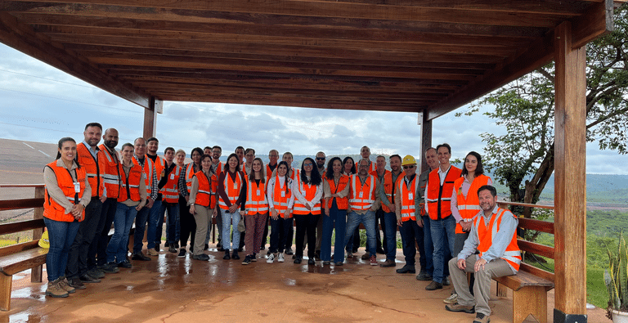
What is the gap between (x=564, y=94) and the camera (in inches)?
162

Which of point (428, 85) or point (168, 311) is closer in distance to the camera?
point (168, 311)

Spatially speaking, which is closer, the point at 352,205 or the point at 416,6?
the point at 416,6

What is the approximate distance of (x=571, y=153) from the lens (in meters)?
4.09

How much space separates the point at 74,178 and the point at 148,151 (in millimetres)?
2514

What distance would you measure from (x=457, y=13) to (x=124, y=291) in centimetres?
508

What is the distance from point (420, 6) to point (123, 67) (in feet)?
16.5

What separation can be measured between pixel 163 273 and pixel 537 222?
5.14 meters

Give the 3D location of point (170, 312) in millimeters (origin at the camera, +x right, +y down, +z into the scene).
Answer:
(-1492, 1573, 4160)

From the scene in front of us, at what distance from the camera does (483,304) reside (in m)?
4.10

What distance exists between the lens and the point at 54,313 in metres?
4.05

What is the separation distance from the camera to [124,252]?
20.6 feet

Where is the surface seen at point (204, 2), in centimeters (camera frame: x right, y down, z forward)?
(-114, -166, 416)

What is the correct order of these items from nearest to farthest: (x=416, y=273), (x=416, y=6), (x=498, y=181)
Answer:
1. (x=416, y=6)
2. (x=416, y=273)
3. (x=498, y=181)

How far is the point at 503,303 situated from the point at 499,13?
349 cm

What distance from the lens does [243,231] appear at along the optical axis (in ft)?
25.3

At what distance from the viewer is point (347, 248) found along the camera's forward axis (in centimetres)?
789

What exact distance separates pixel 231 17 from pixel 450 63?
11.2 feet

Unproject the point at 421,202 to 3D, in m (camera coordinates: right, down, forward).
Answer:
(1.61, 0.61, 5.99)

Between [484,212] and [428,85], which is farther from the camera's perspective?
[428,85]

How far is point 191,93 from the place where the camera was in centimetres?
848

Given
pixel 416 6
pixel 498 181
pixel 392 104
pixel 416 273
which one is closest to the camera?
pixel 416 6

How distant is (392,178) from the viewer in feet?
22.9
